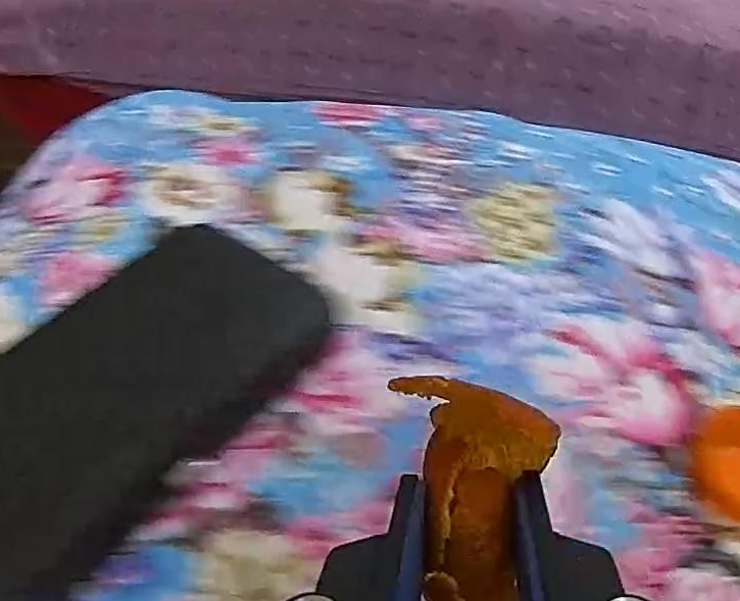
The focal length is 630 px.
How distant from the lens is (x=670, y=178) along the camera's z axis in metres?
0.284

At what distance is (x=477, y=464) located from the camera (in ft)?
0.367

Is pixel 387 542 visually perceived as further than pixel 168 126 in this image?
No

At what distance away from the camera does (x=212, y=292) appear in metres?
0.210

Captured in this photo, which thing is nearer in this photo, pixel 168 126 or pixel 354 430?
pixel 354 430

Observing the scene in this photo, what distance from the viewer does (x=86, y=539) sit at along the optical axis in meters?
0.145

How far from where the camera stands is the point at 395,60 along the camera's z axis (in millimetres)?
815

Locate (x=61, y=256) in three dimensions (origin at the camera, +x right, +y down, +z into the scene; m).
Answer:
(-0.128, -0.019, 0.238)

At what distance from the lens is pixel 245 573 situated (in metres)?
0.149

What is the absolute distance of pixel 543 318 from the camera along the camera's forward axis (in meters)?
0.219

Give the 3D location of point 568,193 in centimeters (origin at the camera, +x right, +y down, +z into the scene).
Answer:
(8.8, -5.0, 27.4)

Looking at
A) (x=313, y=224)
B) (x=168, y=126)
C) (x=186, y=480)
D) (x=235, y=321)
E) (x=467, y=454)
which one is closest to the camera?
(x=467, y=454)

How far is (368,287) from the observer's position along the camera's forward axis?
0.229m

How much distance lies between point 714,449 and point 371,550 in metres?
0.143

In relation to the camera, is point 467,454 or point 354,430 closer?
point 467,454

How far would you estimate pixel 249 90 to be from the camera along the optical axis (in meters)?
0.876

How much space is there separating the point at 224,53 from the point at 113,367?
0.777 meters

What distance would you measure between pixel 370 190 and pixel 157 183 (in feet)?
0.320

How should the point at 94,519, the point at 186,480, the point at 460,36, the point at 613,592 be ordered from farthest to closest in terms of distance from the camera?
1. the point at 460,36
2. the point at 186,480
3. the point at 94,519
4. the point at 613,592

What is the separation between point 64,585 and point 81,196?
0.186 metres

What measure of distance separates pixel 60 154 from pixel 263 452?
21.9 centimetres

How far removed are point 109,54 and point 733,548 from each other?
100.5 cm

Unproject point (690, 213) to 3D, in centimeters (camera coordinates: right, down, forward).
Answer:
(14.7, -4.2, 26.5)
